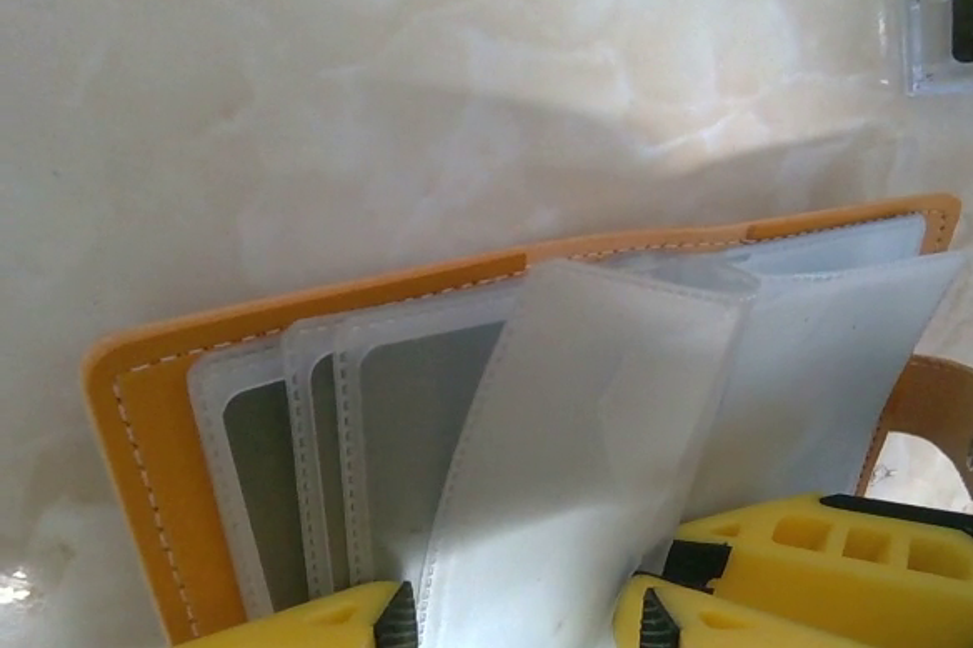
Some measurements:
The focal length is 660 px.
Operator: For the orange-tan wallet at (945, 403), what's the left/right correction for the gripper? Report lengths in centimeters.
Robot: right by 9.5
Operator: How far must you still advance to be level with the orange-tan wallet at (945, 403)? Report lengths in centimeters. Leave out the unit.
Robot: 6.2
